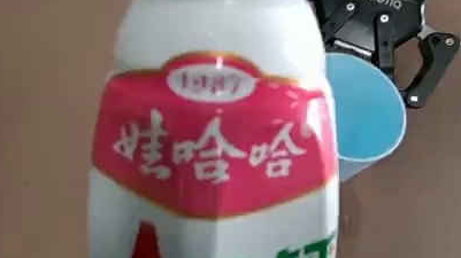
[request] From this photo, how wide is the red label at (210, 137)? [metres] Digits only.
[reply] 0.03
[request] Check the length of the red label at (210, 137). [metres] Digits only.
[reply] 0.04
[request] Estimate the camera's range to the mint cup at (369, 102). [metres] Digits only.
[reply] 0.29
